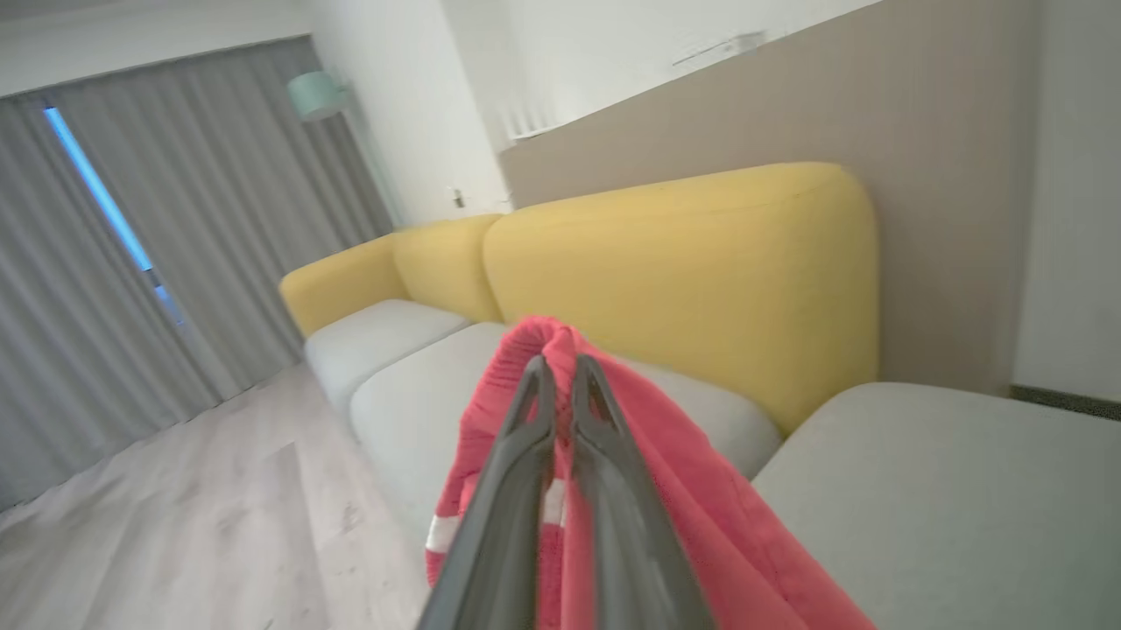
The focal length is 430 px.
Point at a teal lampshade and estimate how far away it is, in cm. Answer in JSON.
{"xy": [316, 95], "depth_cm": 249.4}
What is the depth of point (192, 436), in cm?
242.3
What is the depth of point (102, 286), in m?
2.44
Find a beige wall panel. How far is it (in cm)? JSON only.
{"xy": [919, 132], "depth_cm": 68.2}
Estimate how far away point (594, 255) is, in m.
1.01
